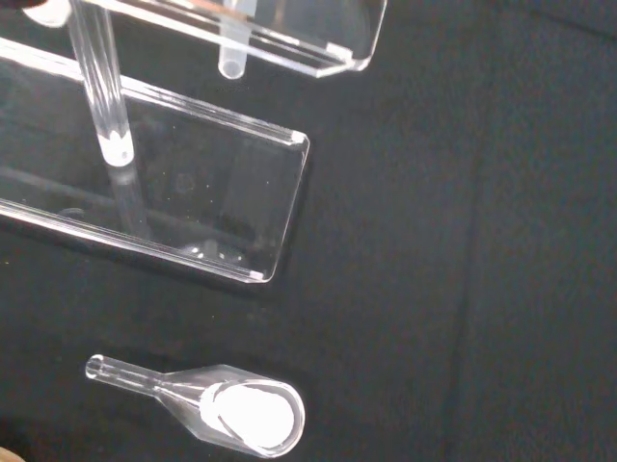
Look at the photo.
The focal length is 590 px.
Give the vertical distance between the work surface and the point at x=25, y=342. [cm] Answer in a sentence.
Relative to the work surface, the height of the point at x=25, y=342 is 0.0 cm.
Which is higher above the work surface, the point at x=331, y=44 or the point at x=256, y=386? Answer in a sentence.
Of the point at x=331, y=44 and the point at x=256, y=386, the point at x=331, y=44 is higher.
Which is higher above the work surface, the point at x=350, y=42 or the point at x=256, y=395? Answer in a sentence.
Of the point at x=350, y=42 and the point at x=256, y=395, the point at x=350, y=42 is higher.
